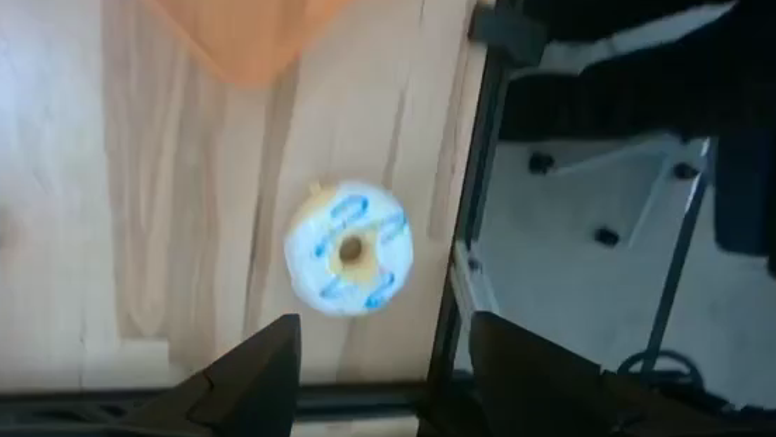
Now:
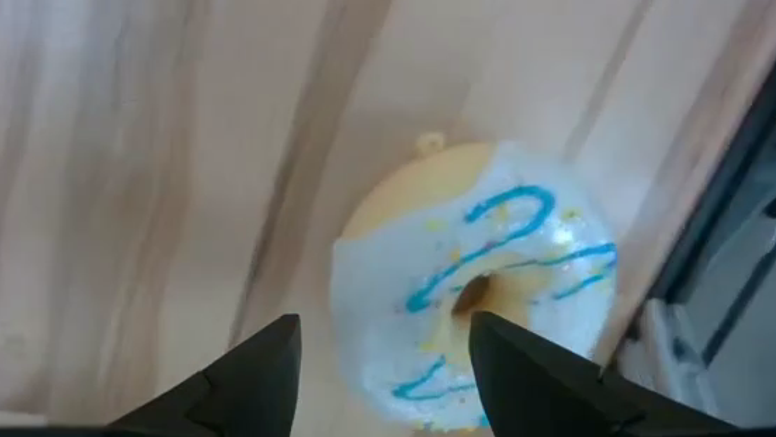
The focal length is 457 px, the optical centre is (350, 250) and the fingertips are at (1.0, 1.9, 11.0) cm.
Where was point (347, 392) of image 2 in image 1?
[301, 301]
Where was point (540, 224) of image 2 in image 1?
[365, 211]
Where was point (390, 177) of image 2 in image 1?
[300, 206]
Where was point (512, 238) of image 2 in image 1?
[354, 219]
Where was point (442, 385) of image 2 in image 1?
[340, 287]
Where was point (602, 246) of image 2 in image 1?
[396, 217]
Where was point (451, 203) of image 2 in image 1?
[324, 209]
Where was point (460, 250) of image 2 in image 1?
[332, 227]
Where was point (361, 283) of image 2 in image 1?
[296, 250]
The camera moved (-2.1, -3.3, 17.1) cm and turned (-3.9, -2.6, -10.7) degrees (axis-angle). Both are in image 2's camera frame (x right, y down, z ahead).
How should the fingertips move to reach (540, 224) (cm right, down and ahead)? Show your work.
In image 1: (365, 211)
Lens distortion: small
Without the rotation = (365, 211) rotated by (3.9, 2.6, 10.7) degrees = (396, 185)
Disparity in x = 396 - 540 = -144 px
Pixels from centre = 396 - 350 = 46 px
Depth = (focal length * move right - pixels from centre * move ahead) / disparity = (457 * (-2.1) - 46 * 17.1) / (-144) = (-959.7 - 786.6) / (-144) = -1746.3 / (-144) = 12.1 cm
Right of the camera = (x - centre x) * depth / focal length = (540 - 350) * 12.1 / 457 = 5.0 cm
Down from the camera = (y - centre y) * depth / focal length = (224 - 250) * 12.1 / 457 = -0.7 cm
From the fingertips = (right, down, depth) - fingertips = (5.0, -0.7, 12.1) - (1.0, 1.9, 11.0) = (4.0, -2.6, 1.1) cm
Would closing now pinch that exact spot? no
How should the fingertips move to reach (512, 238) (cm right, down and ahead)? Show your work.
In image 1: (354, 219)
Lens distortion: small
Without the rotation = (354, 219) rotated by (3.9, 2.6, 10.7) degrees = (383, 191)
Disparity in x = 383 - 512 = -129 px
Pixels from centre = 383 - 350 = 33 px
Depth = (focal length * move right - pixels from centre * move ahead) / disparity = (457 * (-2.1) - 33 * 17.1) / (-129) = (-959.7 - 564.3) / (-129) = -1524 / (-129) = 11.8 cm
Right of the camera = (x - centre x) * depth / focal length = (512 - 350) * 11.8 / 457 = 4.2 cm
Down from the camera = (y - centre y) * depth / focal length = (238 - 250) * 11.8 / 457 = -0.3 cm
From the fingertips = (right, down, depth) - fingertips = (4.2, -0.3, 11.8) - (1.0, 1.9, 11.0) = (3.2, -2.2, 0.8) cm
Would closing now pinch that exact spot? no
